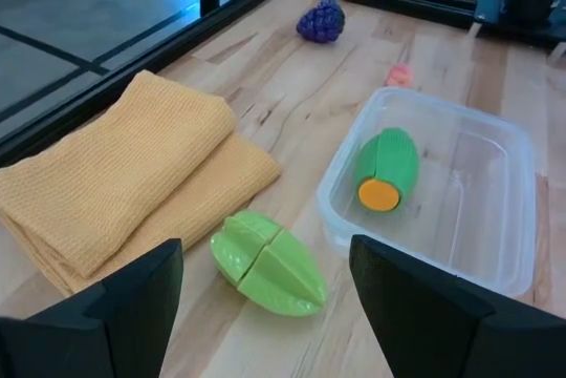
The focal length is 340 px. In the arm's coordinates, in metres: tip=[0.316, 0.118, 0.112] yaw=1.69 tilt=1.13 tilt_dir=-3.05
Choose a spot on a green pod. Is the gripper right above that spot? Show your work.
Green pod: pixel (266, 264)
Spot straight below the gripper: (240, 371)
Error right in the picture ≈ 0.014 m
Error up in the picture ≈ 0.048 m
Picture right, in the arm's axes = (cos(yaw), sin(yaw)) = (cos(1.69), sin(1.69)) = (-0.119, 0.993)
Picture up, in the arm's axes = (-sin(yaw), cos(yaw)) = (-0.993, -0.119)
Move = error right × picture right + error up × picture up = 0.014 × (-0.119, 0.993) + 0.048 × (-0.993, -0.119) = (-0.049, 0.008) m
Target = tip + move = (0.316, 0.118) + (-0.049, 0.008) = (0.267, 0.126) m
Length of the move = √((-0.049)² + 0.008²) = 0.050 m
Lined up (within 0.02 m)? 0.050 ≥ 0.02, so no
